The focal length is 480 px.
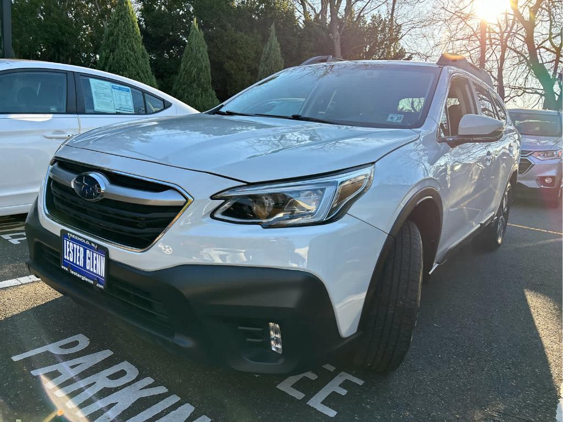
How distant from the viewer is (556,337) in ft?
9.99

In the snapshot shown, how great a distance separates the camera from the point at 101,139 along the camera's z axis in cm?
232

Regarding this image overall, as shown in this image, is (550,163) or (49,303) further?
(550,163)

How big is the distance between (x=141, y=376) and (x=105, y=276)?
22.1 inches

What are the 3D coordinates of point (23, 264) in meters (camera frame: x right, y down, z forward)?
(-1.87, 0.39, 3.50)

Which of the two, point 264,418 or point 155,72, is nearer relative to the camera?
point 264,418

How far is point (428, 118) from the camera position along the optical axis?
2760mm

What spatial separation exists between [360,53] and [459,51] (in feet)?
24.6

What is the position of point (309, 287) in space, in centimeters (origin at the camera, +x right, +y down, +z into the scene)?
(10, 28, 176)

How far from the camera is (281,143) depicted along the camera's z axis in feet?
7.11

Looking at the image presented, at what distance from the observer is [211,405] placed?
2061 mm

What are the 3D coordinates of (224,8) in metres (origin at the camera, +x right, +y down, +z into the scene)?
(-2.92, -10.30, 24.44)

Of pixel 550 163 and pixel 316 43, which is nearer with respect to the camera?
pixel 550 163

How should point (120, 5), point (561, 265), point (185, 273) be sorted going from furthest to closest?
1. point (120, 5)
2. point (561, 265)
3. point (185, 273)

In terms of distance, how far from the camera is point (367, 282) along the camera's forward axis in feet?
6.51

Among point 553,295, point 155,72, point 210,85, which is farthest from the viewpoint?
point 155,72

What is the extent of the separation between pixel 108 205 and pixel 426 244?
1744 millimetres

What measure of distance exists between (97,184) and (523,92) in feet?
82.7

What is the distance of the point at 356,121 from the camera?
2.84 meters

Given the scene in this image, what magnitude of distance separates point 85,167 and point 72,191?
5.3 inches

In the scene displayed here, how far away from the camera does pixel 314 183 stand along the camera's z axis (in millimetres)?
1880

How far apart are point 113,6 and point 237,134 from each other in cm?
2895

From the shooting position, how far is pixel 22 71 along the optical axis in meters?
4.18
